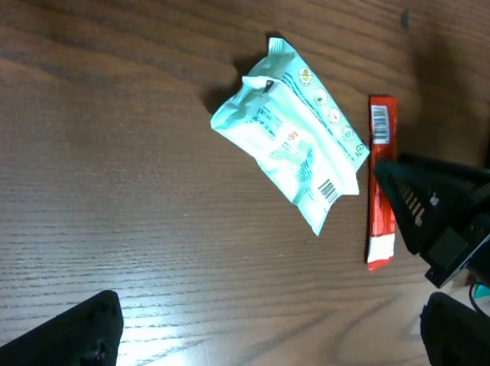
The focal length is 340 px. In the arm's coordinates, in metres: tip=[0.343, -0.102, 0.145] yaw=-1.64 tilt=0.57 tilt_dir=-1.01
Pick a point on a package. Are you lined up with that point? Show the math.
Package: pixel (281, 120)
Going straight down, the gripper lands at: (162, 211)
Error right in the picture ≈ 0.074 m
Error up in the picture ≈ 0.061 m
Picture right, in the arm's axes = (cos(yaw), sin(yaw)) = (cos(-1.64), sin(-1.64)) = (-0.069, -0.998)
Picture up, in the arm's axes = (-sin(yaw), cos(yaw)) = (0.998, -0.069)
Move = error right × picture right + error up × picture up = 0.074 × (-0.069, -0.998) + 0.061 × (0.998, -0.069) = (0.056, -0.078) m
New position = tip + move = (0.343, -0.102) + (0.056, -0.078) = (0.399, -0.180) m
Length of the move = √(0.056² + (-0.078)²) = 0.096 m
Lined up (within 0.02 m)? 0.096 ≥ 0.02, so no
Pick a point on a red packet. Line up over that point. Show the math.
Red packet: pixel (383, 103)
Going straight down, the gripper lands at: (162, 211)
Error right in the picture ≈ 0.187 m
Error up in the picture ≈ 0.082 m
Picture right, in the arm's axes = (cos(yaw), sin(yaw)) = (cos(-1.64), sin(-1.64)) = (-0.069, -0.998)
Picture up, in the arm's axes = (-sin(yaw), cos(yaw)) = (0.998, -0.069)
Move = error right × picture right + error up × picture up = 0.187 × (-0.069, -0.998) + 0.082 × (0.998, -0.069) = (0.069, -0.192) m
New position = tip + move = (0.343, -0.102) + (0.069, -0.192) = (0.412, -0.294) m
Length of the move = √(0.069² + (-0.192)²) = 0.204 m
Lined up before moving (within 0.02 m)? 0.204 ≥ 0.02, so no
